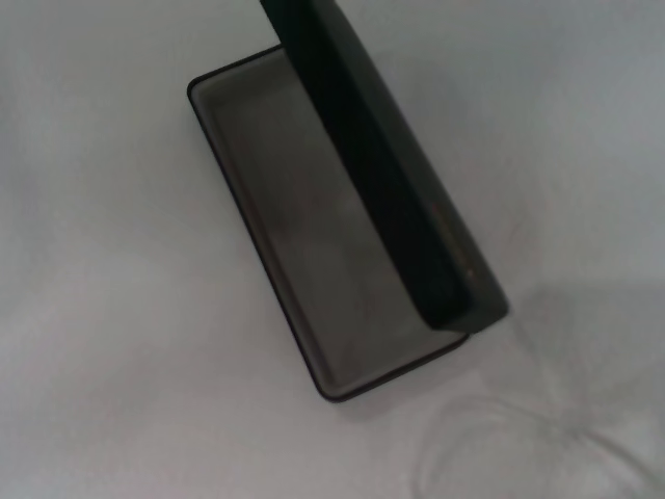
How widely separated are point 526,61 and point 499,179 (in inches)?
2.51

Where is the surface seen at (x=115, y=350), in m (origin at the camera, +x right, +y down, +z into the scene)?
(-0.095, 0.042, 0.268)

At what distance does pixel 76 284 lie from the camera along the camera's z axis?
0.278 metres

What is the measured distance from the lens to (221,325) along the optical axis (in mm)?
270

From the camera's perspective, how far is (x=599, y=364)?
0.259 meters

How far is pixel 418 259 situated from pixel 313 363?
0.083 metres

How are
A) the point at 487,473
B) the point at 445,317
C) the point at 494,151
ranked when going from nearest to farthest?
the point at 445,317 → the point at 487,473 → the point at 494,151

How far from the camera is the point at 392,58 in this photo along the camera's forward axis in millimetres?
309

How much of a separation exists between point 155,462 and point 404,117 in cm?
18.6

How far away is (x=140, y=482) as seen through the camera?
251 millimetres

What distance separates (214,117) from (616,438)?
217 mm

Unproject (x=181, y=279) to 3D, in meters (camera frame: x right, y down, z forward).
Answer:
(-0.070, 0.012, 0.277)

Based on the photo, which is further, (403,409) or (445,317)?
(403,409)

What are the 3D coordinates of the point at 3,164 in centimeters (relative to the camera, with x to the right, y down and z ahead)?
(-15.8, -4.1, 29.8)

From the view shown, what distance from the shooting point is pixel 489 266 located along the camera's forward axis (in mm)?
274

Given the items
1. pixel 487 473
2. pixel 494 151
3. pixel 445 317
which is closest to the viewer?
pixel 445 317

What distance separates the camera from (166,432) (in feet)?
0.842

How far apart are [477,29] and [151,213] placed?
0.181m

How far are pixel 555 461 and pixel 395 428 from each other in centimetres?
6.3

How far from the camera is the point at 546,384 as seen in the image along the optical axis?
0.258 meters

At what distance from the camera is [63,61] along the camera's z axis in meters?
0.315

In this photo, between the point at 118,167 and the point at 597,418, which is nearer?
the point at 597,418

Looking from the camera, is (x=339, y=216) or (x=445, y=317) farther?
(x=339, y=216)
